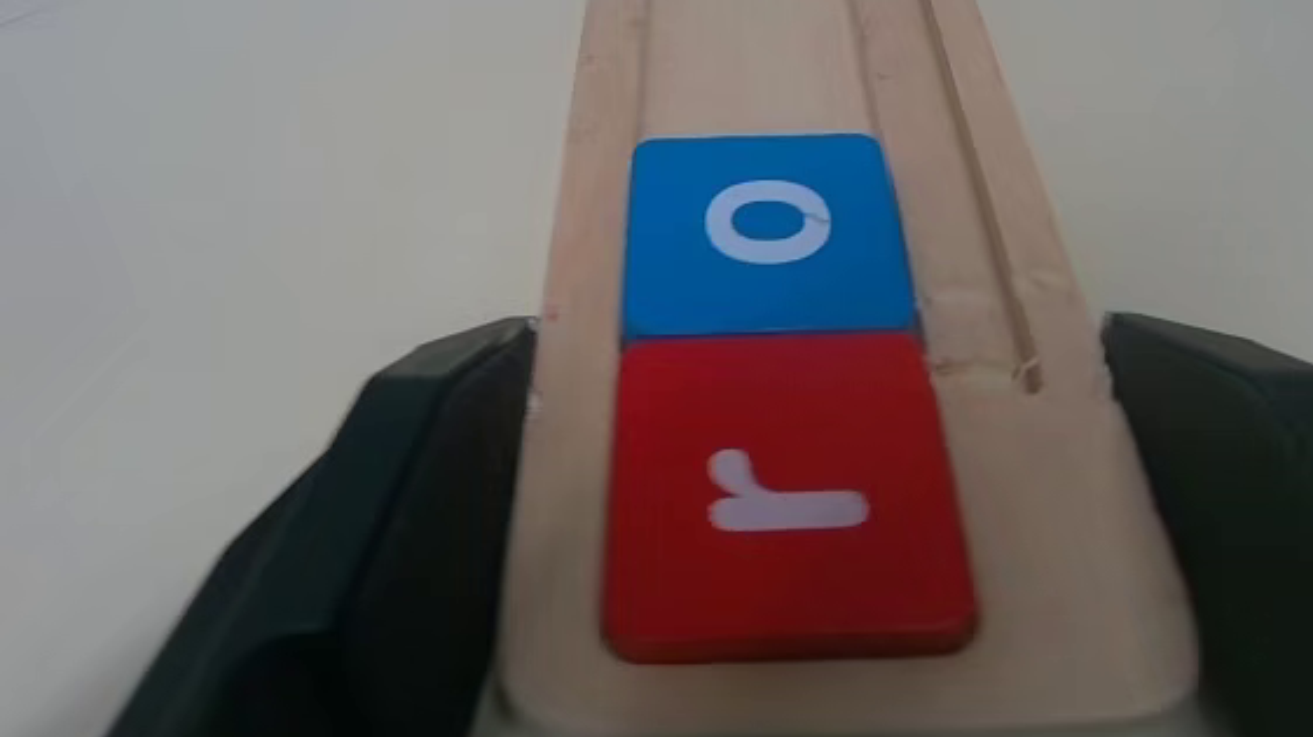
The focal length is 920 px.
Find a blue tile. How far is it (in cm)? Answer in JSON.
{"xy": [761, 235], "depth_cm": 10.7}
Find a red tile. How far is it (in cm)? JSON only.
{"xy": [850, 565], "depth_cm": 7.9}
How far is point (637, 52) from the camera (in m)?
0.14
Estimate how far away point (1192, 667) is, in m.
0.08
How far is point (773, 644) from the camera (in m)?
0.08
